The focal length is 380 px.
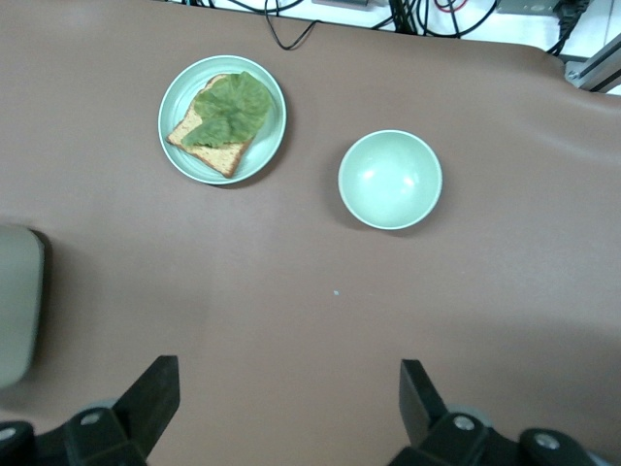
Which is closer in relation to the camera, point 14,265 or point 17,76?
point 14,265

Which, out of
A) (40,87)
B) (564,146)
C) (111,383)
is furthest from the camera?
(40,87)

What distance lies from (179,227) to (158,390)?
487 mm

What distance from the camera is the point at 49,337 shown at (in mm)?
599

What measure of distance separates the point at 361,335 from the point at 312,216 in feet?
0.618

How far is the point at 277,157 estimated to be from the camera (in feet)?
1.894

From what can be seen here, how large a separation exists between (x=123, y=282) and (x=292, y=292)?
0.271 metres

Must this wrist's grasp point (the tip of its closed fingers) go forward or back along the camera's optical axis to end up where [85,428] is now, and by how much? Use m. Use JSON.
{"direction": "back", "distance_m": 0.064}

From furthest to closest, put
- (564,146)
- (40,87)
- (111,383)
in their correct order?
(40,87)
(111,383)
(564,146)

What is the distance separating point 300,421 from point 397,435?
0.141 metres

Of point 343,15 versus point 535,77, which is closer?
point 535,77

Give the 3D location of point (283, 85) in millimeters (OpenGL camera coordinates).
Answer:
(-46, 235, -583)

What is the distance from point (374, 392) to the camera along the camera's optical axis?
0.542 meters

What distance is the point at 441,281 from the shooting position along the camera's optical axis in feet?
1.776

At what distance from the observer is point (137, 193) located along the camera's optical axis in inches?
23.52

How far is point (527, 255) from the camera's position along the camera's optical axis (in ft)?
1.742

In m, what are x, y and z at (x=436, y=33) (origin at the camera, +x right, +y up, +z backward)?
(0.187, 0.311, -0.570)

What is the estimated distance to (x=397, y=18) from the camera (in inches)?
22.73

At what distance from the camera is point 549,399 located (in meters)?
0.517

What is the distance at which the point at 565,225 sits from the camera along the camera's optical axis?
528 mm

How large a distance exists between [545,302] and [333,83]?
44.5cm

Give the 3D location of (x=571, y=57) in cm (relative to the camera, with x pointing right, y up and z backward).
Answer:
(37.4, 26.0, -54.1)

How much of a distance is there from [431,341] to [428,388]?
44.5 cm

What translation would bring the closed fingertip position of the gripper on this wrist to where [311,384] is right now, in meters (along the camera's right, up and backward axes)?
(0.008, -0.155, -0.388)

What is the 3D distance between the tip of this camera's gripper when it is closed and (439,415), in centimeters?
7.1

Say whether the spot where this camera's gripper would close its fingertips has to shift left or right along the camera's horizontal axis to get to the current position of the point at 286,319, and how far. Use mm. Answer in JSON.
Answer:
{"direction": "left", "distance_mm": 30}

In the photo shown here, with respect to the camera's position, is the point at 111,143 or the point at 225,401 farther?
the point at 111,143
